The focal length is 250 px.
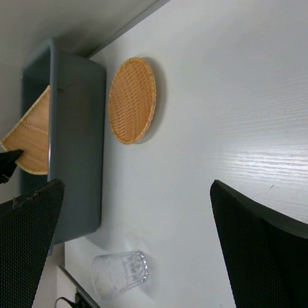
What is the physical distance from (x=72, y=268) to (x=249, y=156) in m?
0.75

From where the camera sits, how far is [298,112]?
0.932 feet

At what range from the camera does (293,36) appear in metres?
0.29

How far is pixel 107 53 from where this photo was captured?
63.8 cm

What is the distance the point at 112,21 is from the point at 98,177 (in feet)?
1.25

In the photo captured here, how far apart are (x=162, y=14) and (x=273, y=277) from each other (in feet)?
1.62

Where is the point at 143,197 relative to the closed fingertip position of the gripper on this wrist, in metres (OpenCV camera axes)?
(-0.012, 0.072, 0.368)

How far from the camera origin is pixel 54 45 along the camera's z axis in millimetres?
531

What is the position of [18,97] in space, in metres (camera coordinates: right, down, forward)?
(-0.474, -0.198, 0.857)

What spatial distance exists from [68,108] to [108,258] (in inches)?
13.09

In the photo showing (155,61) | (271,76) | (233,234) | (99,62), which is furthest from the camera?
(99,62)

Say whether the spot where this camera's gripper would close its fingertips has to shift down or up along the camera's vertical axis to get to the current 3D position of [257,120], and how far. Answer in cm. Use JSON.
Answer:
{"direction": "up", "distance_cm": 6.0}

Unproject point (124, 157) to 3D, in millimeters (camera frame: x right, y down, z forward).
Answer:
(-69, 8, 575)

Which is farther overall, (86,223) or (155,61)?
(86,223)

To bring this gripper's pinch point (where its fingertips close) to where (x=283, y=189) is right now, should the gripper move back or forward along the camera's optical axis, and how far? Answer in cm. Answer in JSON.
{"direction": "forward", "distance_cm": 14.8}

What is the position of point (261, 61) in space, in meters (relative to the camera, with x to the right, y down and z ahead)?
(0.135, -0.117, 0.318)

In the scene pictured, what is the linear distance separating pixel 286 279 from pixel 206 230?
33.3 cm

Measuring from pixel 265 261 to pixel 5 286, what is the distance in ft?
0.29

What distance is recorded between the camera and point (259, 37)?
32.1 cm

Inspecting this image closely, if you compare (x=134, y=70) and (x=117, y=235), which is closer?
(x=134, y=70)

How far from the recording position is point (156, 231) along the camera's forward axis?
1.589 feet

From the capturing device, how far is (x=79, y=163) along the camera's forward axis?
23.61 inches

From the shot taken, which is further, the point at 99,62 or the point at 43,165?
the point at 99,62

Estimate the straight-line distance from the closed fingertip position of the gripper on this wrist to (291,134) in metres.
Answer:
0.22

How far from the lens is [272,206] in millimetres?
307

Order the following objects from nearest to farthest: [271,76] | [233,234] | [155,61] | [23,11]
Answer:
1. [233,234]
2. [271,76]
3. [155,61]
4. [23,11]

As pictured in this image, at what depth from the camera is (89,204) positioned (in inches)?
24.87
